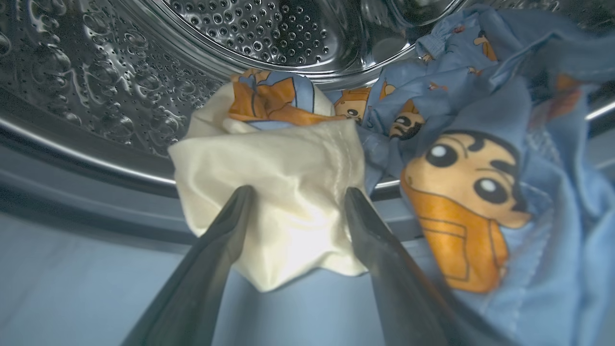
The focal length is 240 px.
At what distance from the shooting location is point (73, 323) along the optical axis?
0.262ft

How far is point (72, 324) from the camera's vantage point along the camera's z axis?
0.080 m

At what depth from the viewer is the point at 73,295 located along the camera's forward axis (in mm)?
85

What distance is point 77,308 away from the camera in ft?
0.272
